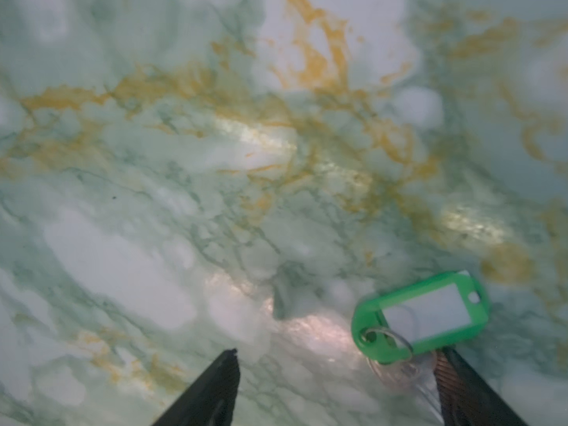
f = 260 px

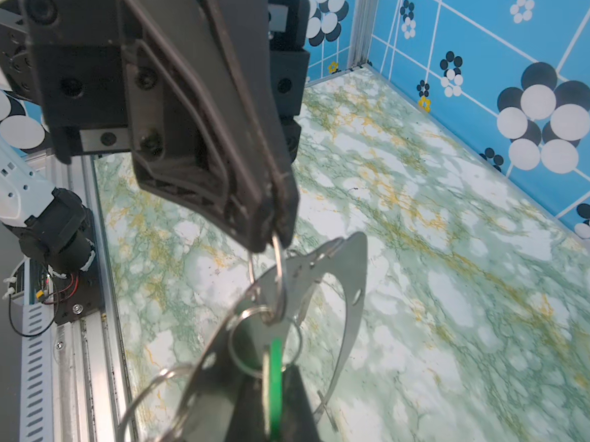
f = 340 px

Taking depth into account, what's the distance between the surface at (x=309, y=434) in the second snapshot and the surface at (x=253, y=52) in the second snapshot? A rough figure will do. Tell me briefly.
About 0.09 m apart.
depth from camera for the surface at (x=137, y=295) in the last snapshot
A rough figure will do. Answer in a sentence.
It's 0.52 m away.
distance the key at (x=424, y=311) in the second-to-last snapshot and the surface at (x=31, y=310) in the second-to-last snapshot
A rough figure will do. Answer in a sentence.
I get 0.21 m.
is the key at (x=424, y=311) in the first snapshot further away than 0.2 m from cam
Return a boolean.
False
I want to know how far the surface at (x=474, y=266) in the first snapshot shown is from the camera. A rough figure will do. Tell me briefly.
0.08 m.
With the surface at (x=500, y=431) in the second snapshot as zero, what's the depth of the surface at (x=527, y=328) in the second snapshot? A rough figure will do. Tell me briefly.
0.07 m.
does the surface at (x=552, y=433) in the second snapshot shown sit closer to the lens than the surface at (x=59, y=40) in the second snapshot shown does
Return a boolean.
False
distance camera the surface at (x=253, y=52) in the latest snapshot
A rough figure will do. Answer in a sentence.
It's 0.10 m away.
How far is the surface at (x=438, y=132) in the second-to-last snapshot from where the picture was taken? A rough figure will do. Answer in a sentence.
The surface at (x=438, y=132) in the second-to-last snapshot sits about 0.07 m away.
